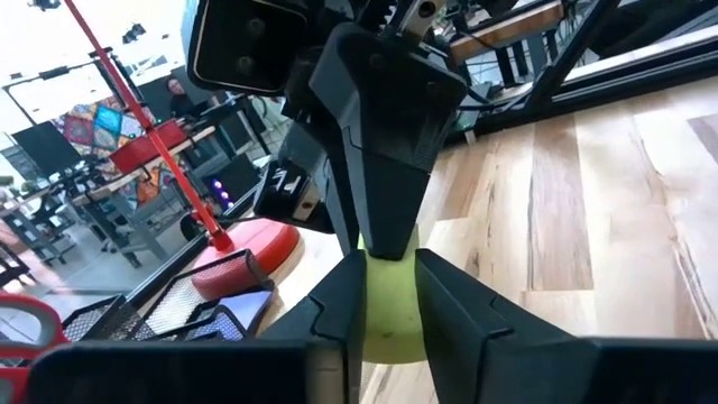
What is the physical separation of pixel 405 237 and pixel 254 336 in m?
0.280

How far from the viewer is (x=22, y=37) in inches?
135.94

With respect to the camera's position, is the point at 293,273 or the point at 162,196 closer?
the point at 293,273

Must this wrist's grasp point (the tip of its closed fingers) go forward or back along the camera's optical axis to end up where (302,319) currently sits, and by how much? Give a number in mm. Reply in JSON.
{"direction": "back", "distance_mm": 45}

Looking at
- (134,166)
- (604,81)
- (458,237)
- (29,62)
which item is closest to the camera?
(458,237)

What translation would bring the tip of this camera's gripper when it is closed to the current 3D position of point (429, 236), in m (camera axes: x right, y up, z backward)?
(0.057, -0.012, -0.248)

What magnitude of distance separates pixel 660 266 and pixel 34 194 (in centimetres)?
479.9

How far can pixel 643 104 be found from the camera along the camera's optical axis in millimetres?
396

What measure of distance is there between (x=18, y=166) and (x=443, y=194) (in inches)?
178.54

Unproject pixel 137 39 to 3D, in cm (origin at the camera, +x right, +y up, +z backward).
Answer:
(-240.4, 177.2, -386.0)

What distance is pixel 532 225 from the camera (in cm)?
30.4

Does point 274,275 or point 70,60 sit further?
point 70,60

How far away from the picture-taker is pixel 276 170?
0.196 m

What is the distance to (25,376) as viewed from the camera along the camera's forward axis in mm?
211

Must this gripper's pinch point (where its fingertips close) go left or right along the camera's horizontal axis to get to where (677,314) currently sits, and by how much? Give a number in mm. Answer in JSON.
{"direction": "right", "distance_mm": 157}

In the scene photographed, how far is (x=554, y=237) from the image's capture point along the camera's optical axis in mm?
279

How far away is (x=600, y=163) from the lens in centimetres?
33.7

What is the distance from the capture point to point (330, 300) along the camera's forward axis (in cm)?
7.2

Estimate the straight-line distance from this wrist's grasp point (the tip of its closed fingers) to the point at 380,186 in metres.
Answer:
0.027

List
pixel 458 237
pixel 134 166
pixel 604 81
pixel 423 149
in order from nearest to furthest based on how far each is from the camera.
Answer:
pixel 423 149 → pixel 458 237 → pixel 604 81 → pixel 134 166

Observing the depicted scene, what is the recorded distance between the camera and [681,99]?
371mm

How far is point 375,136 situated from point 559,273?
196 millimetres

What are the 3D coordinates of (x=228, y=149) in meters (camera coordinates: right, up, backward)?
(-1.388, 0.575, -3.785)

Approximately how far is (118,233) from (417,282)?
13.811ft

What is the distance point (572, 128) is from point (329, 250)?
31.6cm

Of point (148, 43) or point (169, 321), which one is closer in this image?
point (169, 321)

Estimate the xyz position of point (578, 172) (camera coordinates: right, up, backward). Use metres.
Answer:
(0.205, 0.031, -0.341)
